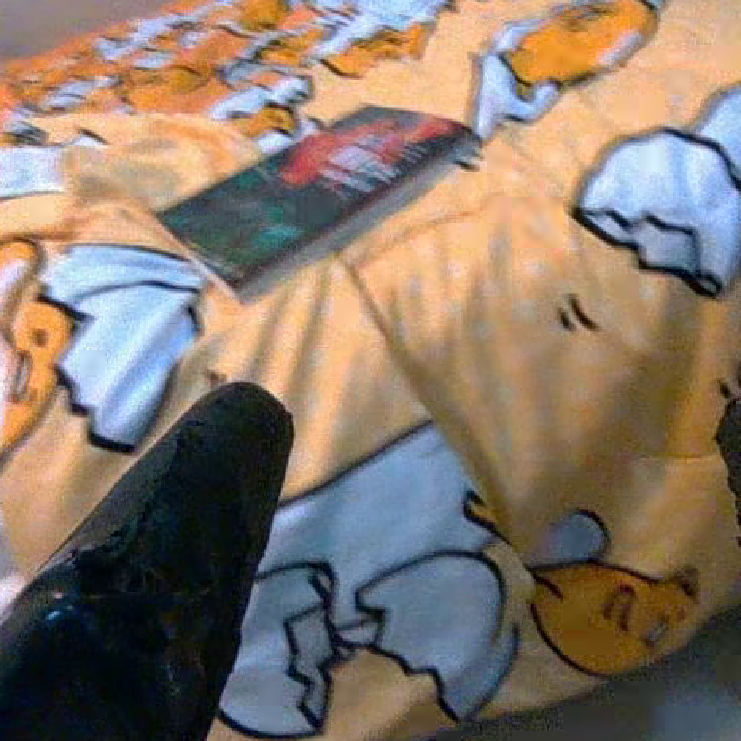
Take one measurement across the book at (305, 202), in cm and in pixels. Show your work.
True size ≈ 20.3 cm
Edges: (197, 260), (457, 122)
Size in pixels = sqrt((457 - 197)^2 + (260 - 122)^2) = 294 px
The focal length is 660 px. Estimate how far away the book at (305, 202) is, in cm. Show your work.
Distance from the camera = focal length * true size / size in pixels = 660 * 20.3 / 294 = 45.6 cm
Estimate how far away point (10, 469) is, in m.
0.352
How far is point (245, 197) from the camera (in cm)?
46.4
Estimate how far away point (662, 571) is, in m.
0.508
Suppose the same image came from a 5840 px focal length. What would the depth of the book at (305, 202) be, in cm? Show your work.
Distance from the camera = focal length * true size / size in pixels = 5840 * 20.3 / 294 = 403.2 cm
